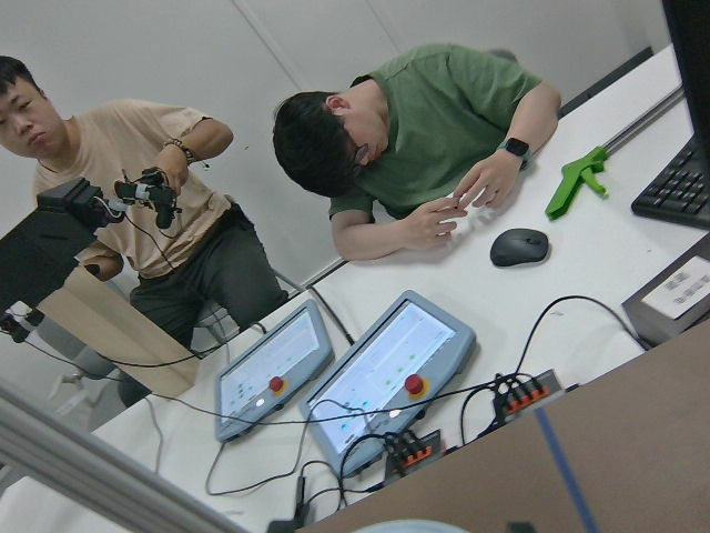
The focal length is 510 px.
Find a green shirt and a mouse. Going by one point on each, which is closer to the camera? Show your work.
Green shirt: at (455, 94), depth ≈ 115.9 cm
Mouse: at (518, 244), depth ≈ 86.0 cm
Compare the depths: 86.0 < 115.9
Answer: mouse
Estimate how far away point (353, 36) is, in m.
2.099
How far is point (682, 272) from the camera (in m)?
0.592
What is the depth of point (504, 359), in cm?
75.2
